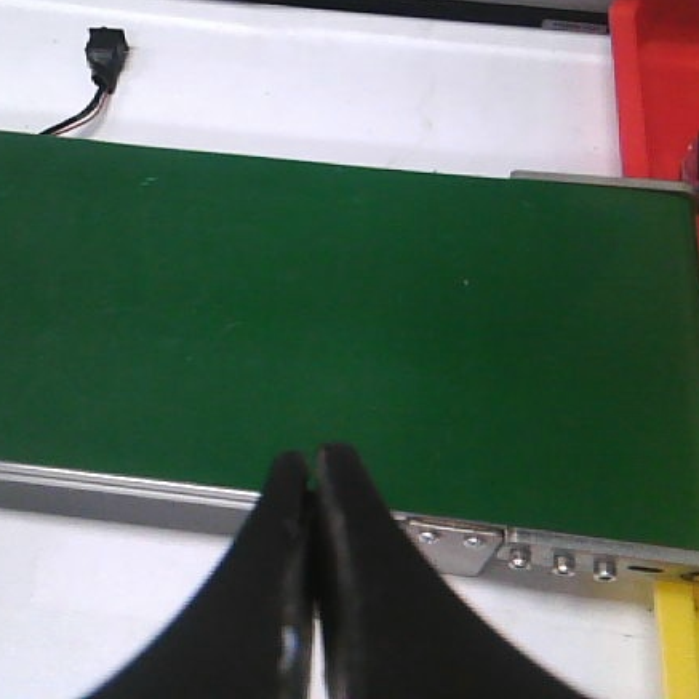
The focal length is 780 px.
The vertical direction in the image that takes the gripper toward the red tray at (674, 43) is up.
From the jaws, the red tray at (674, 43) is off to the right as seen in the photo.
